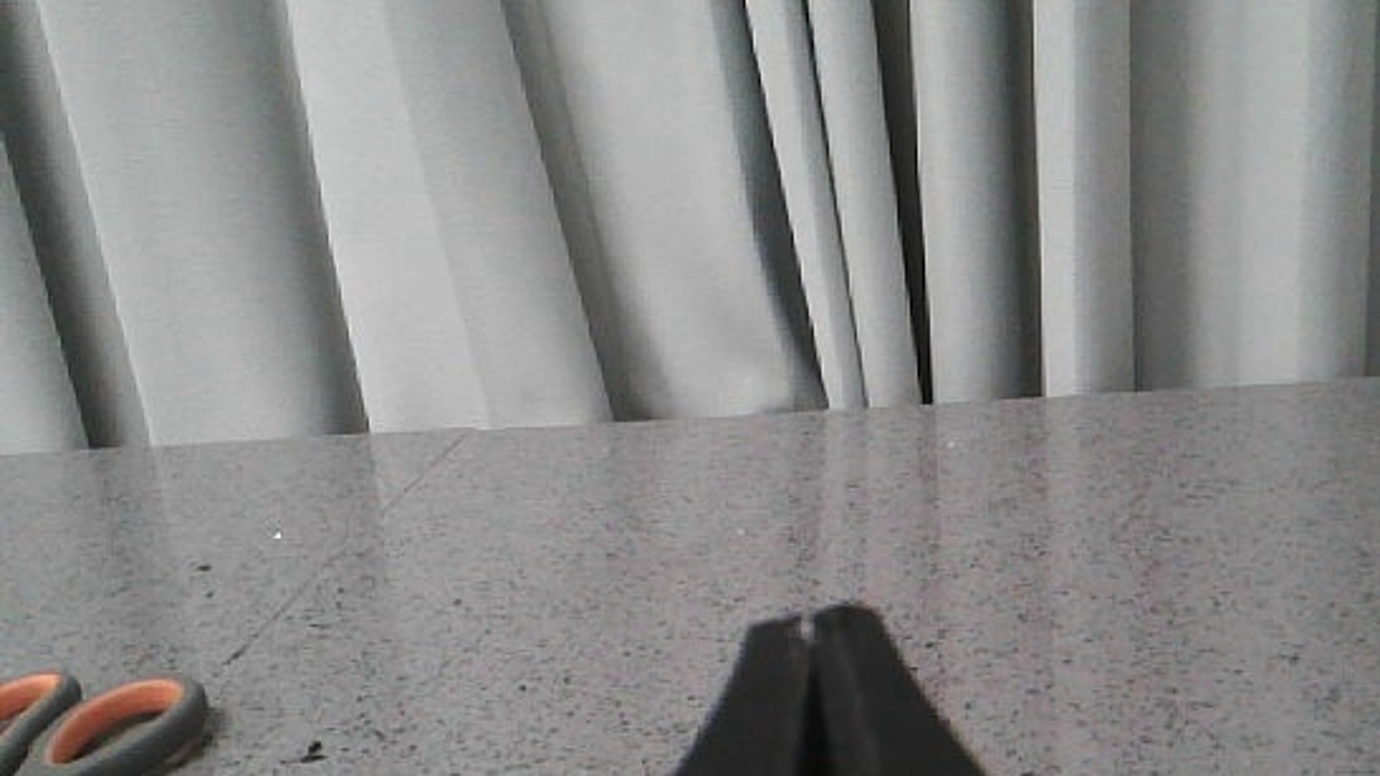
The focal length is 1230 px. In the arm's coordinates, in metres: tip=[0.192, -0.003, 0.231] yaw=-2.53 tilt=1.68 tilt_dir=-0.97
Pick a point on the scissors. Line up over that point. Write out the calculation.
Scissors: pixel (77, 751)
Spot straight below the gripper: below the picture
Offset right in the picture ≈ -0.224 m
Offset up in the picture ≈ 0.217 m
Picture right, in the arm's axes = (cos(yaw), sin(yaw)) = (cos(-2.53), sin(-2.53)) = (-0.819, -0.574)
Picture up, in the arm's axes = (-sin(yaw), cos(yaw)) = (0.574, -0.819)
Move = offset right × picture right + offset up × picture up = -0.224 × (-0.819, -0.574) + 0.217 × (0.574, -0.819) = (0.308, -0.049) m
Goal = tip + move = (0.192, -0.003) + (0.308, -0.049) = (0.500, -0.052) m
Distance to move = √(0.308² + (-0.049)²) = 0.312 m
Lined up already (within 0.02 m)? 0.312 ≥ 0.02, so no
